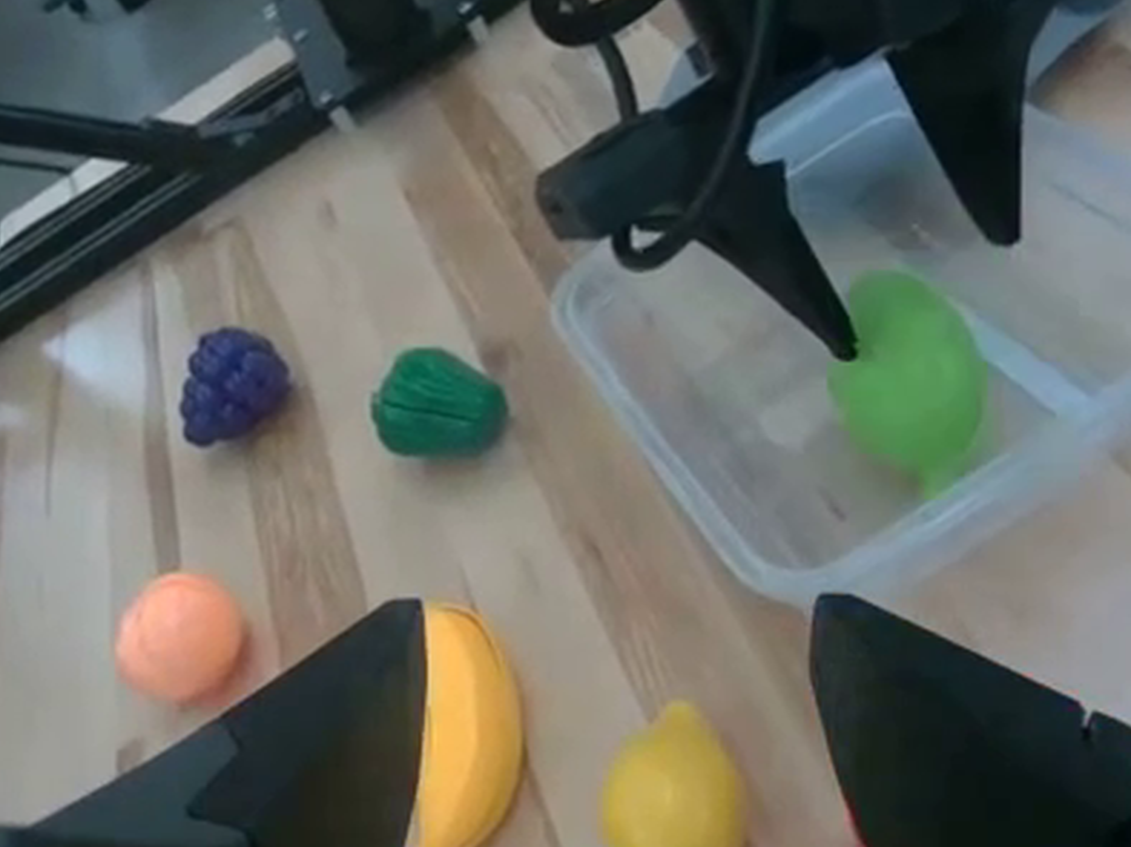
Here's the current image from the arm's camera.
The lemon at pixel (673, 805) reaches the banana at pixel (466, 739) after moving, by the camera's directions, 62 millimetres left, 5 millimetres up and 47 millimetres forward.
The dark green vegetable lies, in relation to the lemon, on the left side of it in the image.
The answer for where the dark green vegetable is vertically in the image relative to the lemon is up.
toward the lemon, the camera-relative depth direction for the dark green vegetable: closer
